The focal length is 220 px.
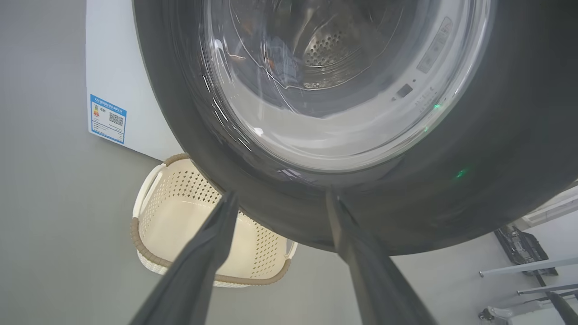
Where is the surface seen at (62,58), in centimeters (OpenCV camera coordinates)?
(-58.7, -26.2, 53.4)

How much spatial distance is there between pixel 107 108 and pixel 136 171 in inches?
5.95

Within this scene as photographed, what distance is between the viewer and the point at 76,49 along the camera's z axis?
569 mm

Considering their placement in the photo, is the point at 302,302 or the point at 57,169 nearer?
the point at 57,169

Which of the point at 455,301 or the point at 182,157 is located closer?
the point at 182,157

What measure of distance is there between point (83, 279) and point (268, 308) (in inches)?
13.48

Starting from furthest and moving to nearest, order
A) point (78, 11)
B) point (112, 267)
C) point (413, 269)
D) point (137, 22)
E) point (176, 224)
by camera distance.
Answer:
point (413, 269) → point (78, 11) → point (176, 224) → point (112, 267) → point (137, 22)

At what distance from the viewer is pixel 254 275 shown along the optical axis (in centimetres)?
46.1

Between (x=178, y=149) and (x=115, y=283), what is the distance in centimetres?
26.6

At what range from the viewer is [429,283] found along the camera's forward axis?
82.7 cm

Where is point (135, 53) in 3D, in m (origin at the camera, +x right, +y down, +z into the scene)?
(-0.237, -0.163, 0.330)

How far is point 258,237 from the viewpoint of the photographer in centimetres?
54.5

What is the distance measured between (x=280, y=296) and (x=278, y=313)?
3.2cm

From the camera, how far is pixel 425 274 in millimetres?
851

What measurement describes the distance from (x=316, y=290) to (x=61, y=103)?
0.75 m

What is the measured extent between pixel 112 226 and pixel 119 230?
1.5 centimetres

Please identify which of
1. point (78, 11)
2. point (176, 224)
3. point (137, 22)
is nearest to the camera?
point (137, 22)

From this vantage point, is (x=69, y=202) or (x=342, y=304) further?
(x=342, y=304)

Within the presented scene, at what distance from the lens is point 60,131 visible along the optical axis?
17.51 inches

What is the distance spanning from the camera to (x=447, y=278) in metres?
0.91

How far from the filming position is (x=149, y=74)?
0.31 m

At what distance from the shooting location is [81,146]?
1.486ft

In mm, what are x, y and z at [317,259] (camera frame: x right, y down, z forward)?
(81, 285, 614)
